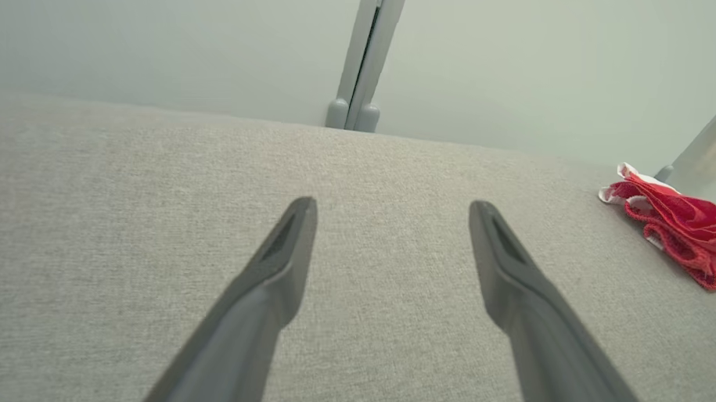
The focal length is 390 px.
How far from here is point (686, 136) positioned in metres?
1.004

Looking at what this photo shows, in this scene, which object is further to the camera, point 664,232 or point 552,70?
point 552,70

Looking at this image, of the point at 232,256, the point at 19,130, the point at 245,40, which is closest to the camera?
the point at 232,256

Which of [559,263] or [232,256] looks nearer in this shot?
[232,256]

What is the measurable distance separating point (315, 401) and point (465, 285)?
5.36 inches

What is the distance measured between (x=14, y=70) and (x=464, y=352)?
30.23 inches

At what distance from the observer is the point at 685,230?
0.365 metres

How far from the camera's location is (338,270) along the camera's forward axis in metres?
0.256

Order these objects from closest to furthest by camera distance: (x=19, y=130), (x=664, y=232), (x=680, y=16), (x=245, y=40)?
(x=19, y=130) → (x=664, y=232) → (x=245, y=40) → (x=680, y=16)

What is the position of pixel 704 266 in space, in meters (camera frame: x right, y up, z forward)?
(0.351, -0.067, 0.356)

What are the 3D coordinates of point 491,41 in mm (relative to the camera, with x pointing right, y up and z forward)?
(266, 319, 736)

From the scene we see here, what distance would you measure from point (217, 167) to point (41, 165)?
112 mm

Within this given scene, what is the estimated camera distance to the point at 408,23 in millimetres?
686

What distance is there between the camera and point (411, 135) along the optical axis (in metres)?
0.857

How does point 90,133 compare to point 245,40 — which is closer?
point 90,133

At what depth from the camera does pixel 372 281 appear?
0.843 feet

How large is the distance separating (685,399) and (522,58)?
27.15 inches

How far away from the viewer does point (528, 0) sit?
2.264 feet

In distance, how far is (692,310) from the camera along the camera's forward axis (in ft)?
1.102

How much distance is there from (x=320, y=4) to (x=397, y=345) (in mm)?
587

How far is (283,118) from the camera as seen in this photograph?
2.486ft

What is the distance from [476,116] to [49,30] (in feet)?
2.595

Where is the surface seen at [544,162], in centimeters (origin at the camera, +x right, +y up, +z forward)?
(25.6, 5.3, 50.5)
